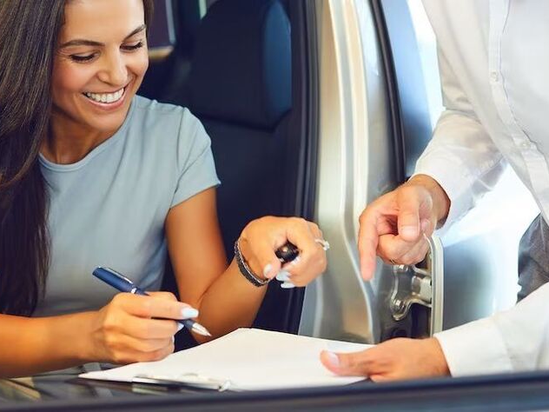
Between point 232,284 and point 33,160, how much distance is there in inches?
11.9

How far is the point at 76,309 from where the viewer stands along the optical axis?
1.59 m

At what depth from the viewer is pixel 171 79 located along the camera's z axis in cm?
182

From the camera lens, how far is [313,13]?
63.2 inches

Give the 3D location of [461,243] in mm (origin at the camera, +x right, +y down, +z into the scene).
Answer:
(258, 52, 1635)

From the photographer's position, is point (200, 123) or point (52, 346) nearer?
point (52, 346)

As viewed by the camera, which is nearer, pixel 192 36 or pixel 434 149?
pixel 434 149

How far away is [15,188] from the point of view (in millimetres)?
1517

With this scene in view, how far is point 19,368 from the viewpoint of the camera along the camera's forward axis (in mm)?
1436

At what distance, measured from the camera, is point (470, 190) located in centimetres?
141

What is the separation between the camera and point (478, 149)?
4.67ft

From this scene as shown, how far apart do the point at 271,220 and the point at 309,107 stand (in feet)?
0.85

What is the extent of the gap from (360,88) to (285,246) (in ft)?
1.05

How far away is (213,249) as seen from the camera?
5.27 feet

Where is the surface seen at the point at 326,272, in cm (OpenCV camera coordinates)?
(7, 9, 161)

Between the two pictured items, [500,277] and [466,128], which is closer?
[466,128]

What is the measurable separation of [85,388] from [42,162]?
51 centimetres

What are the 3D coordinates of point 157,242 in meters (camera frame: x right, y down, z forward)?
(-0.16, 0.05, 1.64)

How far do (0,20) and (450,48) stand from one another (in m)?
0.56

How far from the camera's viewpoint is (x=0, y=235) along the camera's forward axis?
1529mm

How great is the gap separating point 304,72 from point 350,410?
2.85 ft
